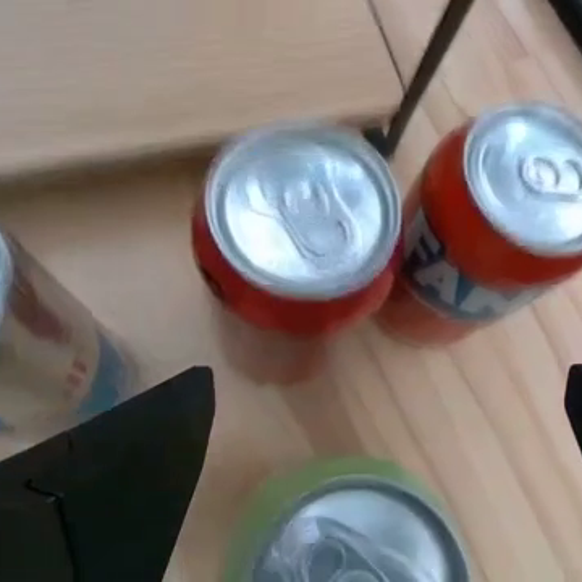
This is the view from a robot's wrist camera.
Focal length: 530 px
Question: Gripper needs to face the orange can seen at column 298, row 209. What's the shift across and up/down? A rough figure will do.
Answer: Jog 2 cm to the left and 3 cm up.

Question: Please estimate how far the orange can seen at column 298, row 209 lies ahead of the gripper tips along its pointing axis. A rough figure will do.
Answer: 4 cm more.

